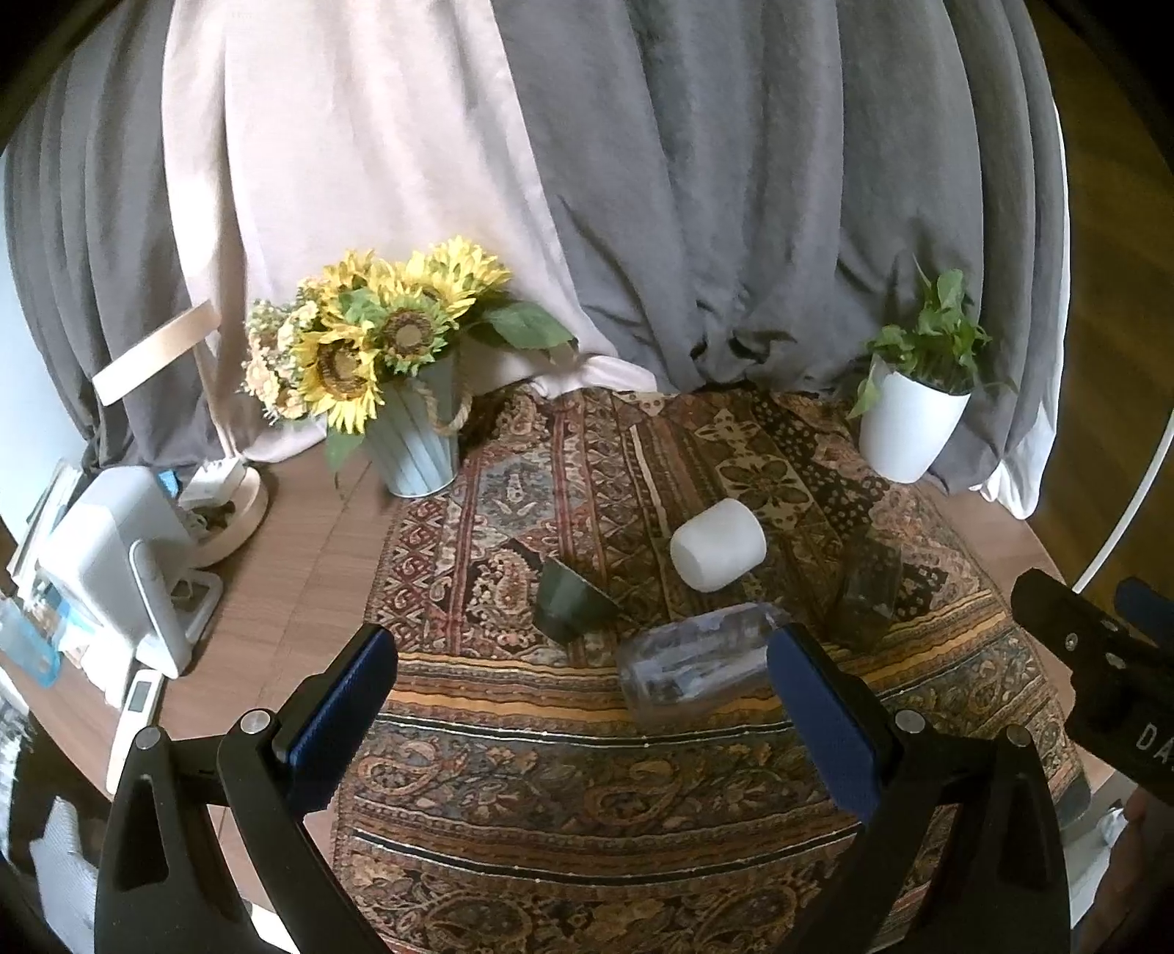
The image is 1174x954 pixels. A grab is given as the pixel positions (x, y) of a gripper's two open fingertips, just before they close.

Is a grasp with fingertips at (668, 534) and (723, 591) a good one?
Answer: Yes

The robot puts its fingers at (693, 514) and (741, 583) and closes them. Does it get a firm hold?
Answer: Yes

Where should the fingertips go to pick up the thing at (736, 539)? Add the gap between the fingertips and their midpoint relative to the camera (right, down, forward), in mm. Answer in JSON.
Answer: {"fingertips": [[671, 531], [727, 591]], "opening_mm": 81, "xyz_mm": [100, 53, 375]}

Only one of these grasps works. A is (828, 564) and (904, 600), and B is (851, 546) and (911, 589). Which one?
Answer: A

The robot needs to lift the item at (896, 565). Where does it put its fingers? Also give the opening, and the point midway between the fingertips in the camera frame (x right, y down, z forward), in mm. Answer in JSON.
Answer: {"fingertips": [[833, 563], [897, 622]], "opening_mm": 86, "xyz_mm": [254, 85, 341]}

